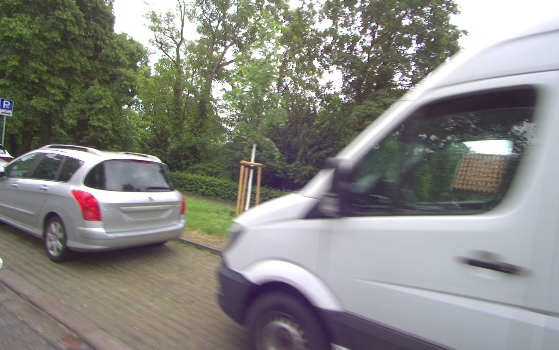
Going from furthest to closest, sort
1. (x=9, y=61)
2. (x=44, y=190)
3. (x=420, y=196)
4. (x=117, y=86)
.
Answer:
(x=117, y=86) > (x=9, y=61) > (x=44, y=190) > (x=420, y=196)

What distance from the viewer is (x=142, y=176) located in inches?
170

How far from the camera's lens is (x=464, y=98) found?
5.26 feet

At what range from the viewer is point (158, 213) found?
450 centimetres

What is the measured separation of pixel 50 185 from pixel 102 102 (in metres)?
13.5

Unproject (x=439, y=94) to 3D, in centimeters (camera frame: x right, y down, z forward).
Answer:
(91, -44, 170)

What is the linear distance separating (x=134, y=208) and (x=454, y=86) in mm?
4004

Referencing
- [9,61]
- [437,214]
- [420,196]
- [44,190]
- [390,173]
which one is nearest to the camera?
[437,214]

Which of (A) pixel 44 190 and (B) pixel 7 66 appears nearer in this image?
(A) pixel 44 190

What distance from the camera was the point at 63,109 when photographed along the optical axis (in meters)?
18.1

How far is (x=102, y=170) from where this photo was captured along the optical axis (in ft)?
13.0

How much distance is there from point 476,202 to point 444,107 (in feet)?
1.86

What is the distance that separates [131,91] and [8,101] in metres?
5.64

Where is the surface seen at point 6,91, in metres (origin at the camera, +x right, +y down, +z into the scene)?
(-12.06, -3.50, 13.53)

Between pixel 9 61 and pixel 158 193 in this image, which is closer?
pixel 158 193

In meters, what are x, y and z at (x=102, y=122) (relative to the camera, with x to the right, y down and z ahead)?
(-9.12, -2.56, 15.65)

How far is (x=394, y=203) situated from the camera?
168 cm

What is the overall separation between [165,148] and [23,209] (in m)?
21.5

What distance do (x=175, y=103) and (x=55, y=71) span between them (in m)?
10.0

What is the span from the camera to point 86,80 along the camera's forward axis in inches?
767

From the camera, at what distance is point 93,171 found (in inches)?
156

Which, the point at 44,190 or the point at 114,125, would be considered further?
the point at 114,125

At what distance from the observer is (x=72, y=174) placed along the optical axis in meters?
4.05
